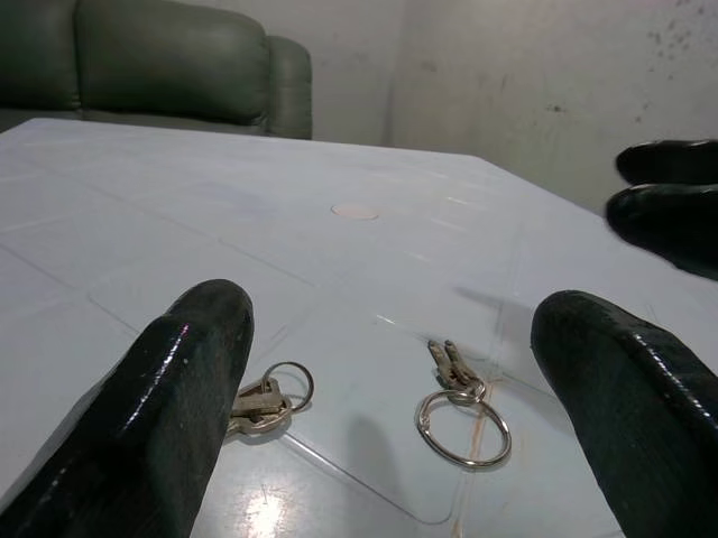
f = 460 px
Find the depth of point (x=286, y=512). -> approx. 153 mm
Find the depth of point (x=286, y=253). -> approx. 353 mm
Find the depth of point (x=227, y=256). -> approx. 332 mm
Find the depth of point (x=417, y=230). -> approx. 456 mm
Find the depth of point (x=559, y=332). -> approx. 92 mm
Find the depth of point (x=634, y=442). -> approx. 70 mm
